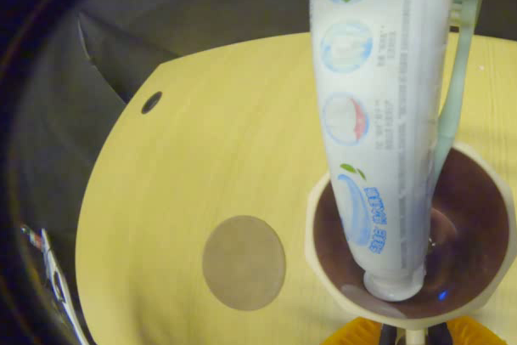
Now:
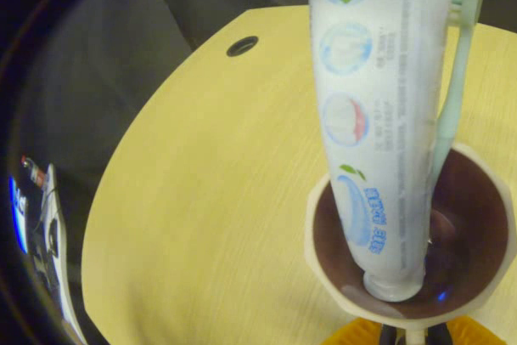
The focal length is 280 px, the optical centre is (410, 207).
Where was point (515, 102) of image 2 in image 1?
[497, 104]
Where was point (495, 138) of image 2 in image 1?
[487, 143]
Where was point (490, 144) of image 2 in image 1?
[484, 150]
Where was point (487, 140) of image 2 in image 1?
[480, 146]
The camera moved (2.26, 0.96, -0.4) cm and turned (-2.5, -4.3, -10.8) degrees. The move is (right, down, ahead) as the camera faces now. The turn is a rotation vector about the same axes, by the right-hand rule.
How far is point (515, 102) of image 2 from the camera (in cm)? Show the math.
Same point in image 1: (497, 104)
Lens distortion: too large to triangulate
Depth by eye ≈ 24.0 cm
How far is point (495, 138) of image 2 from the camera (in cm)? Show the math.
Same point in image 1: (487, 143)
Lens distortion: too large to triangulate
Depth by eye ≈ 22.6 cm
